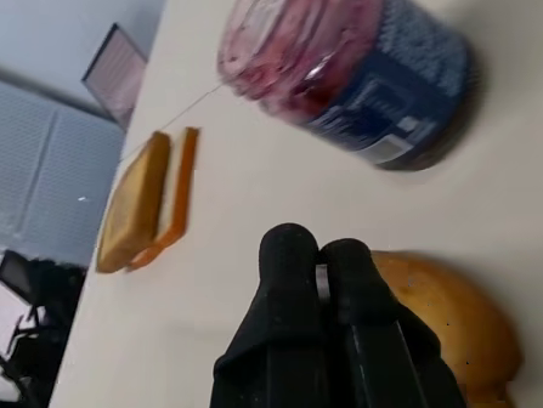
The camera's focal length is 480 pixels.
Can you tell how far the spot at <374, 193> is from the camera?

20.3 cm

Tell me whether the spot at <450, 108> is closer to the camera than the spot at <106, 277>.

yes

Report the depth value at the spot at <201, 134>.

42.5 cm

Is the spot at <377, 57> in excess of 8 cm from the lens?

yes

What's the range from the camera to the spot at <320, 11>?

14.0 cm

